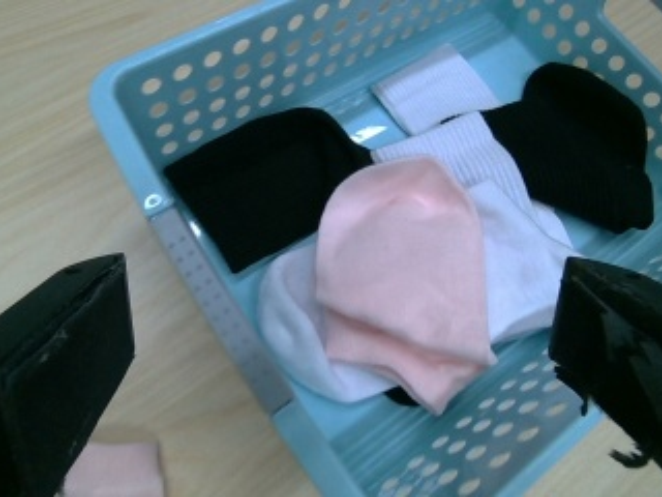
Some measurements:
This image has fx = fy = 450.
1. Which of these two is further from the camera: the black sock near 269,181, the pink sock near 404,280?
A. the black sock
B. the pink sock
A
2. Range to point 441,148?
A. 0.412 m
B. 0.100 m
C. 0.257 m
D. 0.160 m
C
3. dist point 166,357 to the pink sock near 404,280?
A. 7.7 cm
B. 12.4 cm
B
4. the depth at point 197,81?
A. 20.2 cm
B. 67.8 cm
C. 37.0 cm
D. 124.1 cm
A
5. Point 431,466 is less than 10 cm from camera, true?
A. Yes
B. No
B
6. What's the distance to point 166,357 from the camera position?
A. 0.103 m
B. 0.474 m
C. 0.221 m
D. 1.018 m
C
